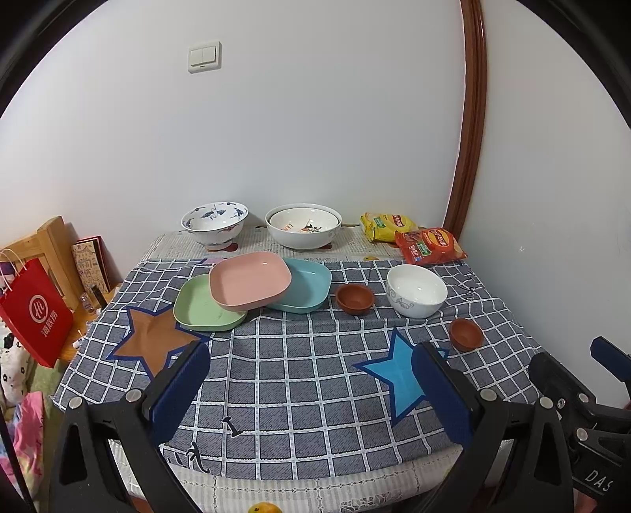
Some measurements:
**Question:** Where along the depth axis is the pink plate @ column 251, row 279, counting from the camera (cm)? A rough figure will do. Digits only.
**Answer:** 45

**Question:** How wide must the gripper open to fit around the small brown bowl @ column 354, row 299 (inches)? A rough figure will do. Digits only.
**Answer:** 3

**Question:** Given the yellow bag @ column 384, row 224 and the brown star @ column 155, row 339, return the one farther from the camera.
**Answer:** yellow bag

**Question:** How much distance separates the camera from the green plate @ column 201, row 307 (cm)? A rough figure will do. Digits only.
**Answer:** 42

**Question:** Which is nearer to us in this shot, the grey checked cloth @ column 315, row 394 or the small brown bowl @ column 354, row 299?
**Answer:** grey checked cloth

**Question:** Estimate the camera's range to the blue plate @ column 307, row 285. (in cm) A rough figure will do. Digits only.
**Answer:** 50

